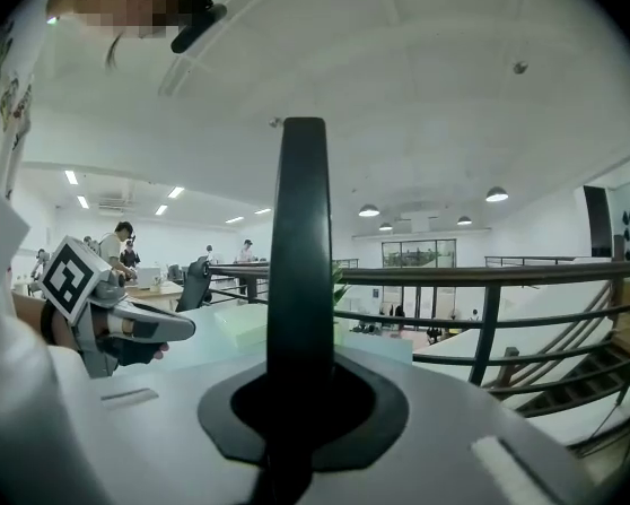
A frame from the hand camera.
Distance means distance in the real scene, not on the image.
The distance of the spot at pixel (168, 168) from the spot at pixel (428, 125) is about 4.5 metres.
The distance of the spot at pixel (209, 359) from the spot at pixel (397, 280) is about 0.8 metres.
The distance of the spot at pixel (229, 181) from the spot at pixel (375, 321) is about 3.0 metres.
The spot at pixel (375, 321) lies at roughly 0.7 metres from the camera.
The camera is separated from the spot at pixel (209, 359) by 0.4 metres.
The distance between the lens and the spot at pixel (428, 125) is 2.6 metres.
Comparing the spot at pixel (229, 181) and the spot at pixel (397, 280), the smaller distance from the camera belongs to the spot at pixel (397, 280).
